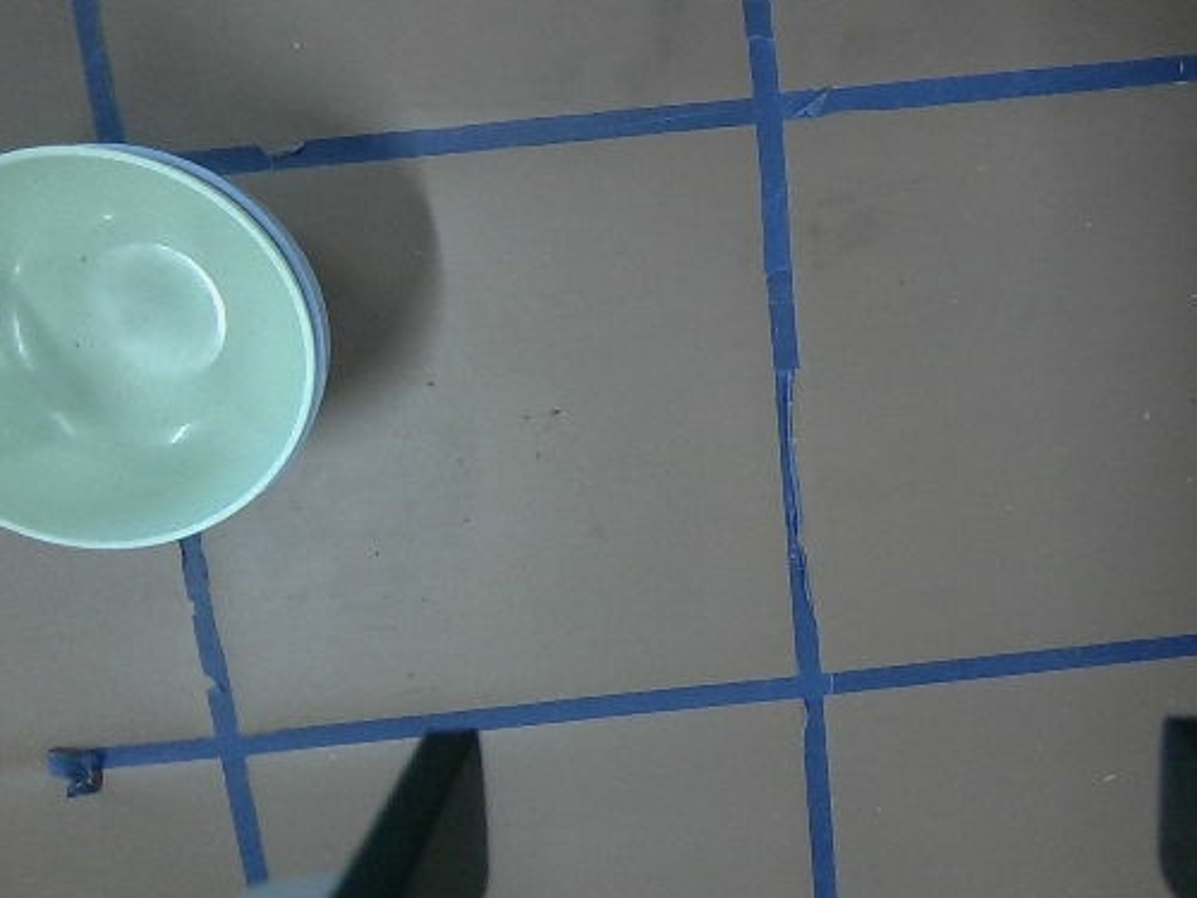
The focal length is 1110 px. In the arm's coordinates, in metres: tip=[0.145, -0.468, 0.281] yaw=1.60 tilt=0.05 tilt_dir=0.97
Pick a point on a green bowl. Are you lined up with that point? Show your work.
Green bowl: pixel (144, 329)
Where the gripper would land: (738, 394)
Error right in the image: about -0.224 m
Error up in the image: about 0.033 m
Image right, in the arm's axes = (cos(yaw), sin(yaw)) = (cos(1.60), sin(1.60)) = (-0.029, 1.000)
Image up, in the arm's axes = (-sin(yaw), cos(yaw)) = (-1.000, -0.029)
Move = error right * image right + error up * image up = -0.224 * (-0.029, 1.000) + 0.033 * (-1.000, -0.029) = (-0.027, -0.225) m
Goal = tip + move = (0.145, -0.468) + (-0.027, -0.225) = (0.118, -0.693) m
Length of the move = sqrt((-0.027)^2 + (-0.225)^2) = 0.227 m
Lined up (within 0.02 m)? 0.227 >= 0.02, so no
